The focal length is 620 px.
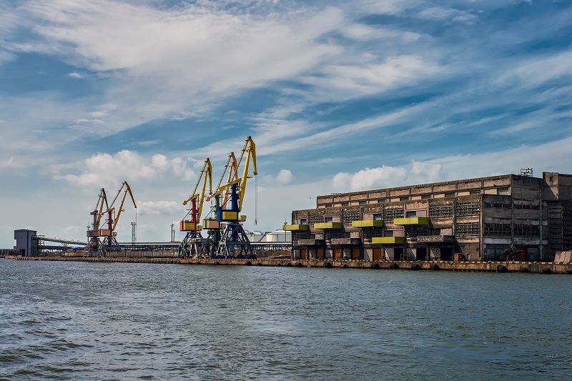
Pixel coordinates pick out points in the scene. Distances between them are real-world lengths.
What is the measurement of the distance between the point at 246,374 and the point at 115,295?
124 feet

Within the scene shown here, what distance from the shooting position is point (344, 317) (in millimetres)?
41625

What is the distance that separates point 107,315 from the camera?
141 feet

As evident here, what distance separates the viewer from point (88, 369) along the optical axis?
26.0m

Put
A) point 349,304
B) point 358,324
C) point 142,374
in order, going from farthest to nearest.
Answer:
point 349,304
point 358,324
point 142,374

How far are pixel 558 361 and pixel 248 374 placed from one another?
13566 mm

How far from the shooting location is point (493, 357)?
28.4 m

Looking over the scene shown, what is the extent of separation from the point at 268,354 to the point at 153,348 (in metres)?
5.82

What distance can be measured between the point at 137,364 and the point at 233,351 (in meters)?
5.08

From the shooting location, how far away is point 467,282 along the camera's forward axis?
249 feet

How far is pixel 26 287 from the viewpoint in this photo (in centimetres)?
7288

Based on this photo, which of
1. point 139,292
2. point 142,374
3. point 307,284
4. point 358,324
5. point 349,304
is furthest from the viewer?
point 307,284

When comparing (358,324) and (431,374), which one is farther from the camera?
(358,324)

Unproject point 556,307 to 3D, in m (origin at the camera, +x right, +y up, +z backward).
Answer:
(20.46, -8.86, -47.12)

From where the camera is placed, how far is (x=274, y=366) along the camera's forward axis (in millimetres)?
26641

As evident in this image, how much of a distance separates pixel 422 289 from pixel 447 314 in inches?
911

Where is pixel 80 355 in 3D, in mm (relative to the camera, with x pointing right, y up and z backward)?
(-9485, -7621, -28766)

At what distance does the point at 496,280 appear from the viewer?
79.8 m

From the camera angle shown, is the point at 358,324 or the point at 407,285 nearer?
the point at 358,324

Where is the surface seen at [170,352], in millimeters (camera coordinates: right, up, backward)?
(-5447, -7656, -29406)

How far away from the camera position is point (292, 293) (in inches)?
2448

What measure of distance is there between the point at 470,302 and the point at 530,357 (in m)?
23.6

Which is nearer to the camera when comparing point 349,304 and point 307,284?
point 349,304
